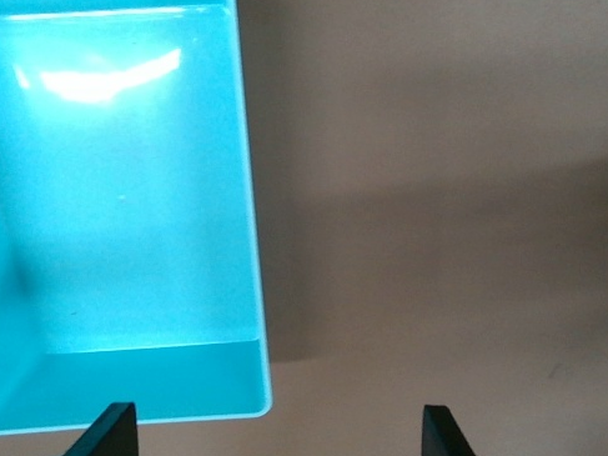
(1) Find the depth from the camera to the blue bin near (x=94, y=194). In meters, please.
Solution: 0.423
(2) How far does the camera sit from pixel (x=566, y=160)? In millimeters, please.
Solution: 433
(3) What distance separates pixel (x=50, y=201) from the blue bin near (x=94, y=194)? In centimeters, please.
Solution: 3.9
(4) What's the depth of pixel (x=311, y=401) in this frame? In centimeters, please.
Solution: 50.4
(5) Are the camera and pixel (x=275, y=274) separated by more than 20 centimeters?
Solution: Yep
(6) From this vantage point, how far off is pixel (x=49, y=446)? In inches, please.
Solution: 20.0
